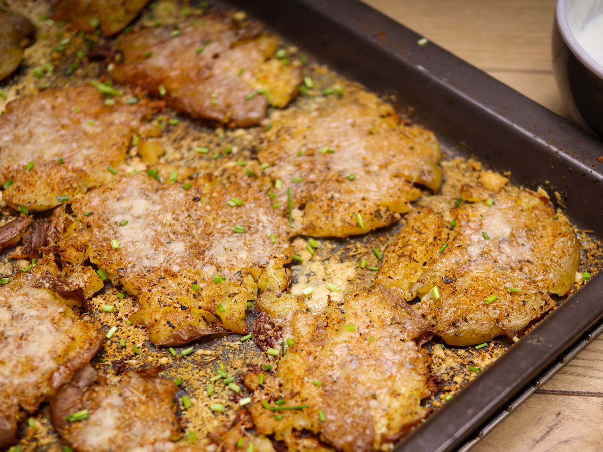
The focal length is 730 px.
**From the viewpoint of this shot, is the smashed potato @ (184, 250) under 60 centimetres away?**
Yep.

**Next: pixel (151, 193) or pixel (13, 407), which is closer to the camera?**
Pixel (13, 407).

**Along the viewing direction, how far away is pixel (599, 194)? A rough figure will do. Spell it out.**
Twenty-five centimetres.

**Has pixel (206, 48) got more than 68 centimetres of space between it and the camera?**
Nope.

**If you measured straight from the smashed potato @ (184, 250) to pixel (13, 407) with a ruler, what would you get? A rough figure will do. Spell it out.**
Eight centimetres.

